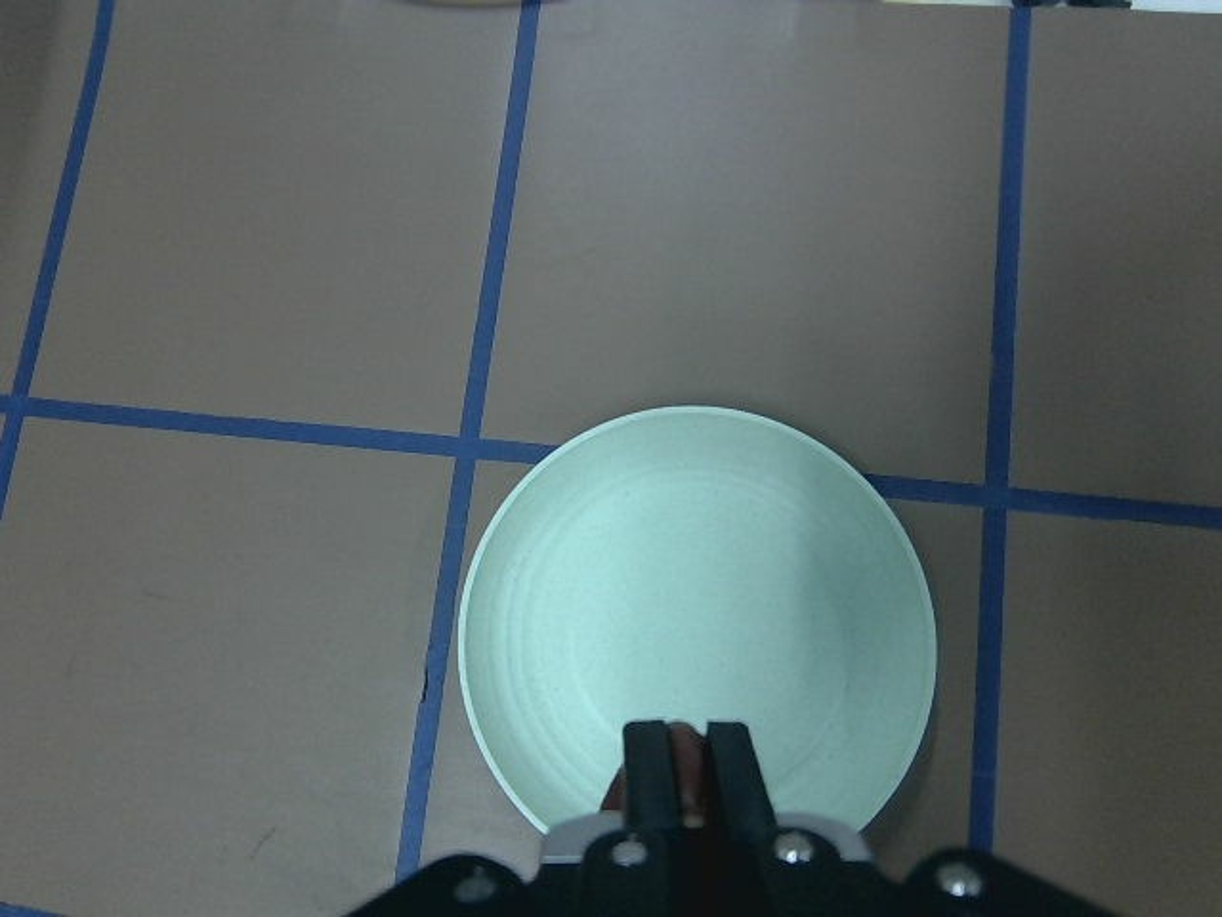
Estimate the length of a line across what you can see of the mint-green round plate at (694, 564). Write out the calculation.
Actual span ~ 19.9 cm
Edge pixels: (460, 618), (932, 616)
Span in pixels = sqrt((932 - 460)**2 + (618 - 616)**2) = 472 px
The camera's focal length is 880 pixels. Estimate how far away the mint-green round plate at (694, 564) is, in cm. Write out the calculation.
Distance = focal length * actual span / span in pixels = 880 * 19.9 / 472 = 37.1 cm
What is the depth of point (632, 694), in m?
0.389
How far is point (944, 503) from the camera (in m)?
0.391
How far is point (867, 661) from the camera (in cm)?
37.8
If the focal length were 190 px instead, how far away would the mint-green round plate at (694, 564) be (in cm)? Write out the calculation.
Distance = focal length * actual span / span in pixels = 190 * 19.9 / 472 = 8.0 cm
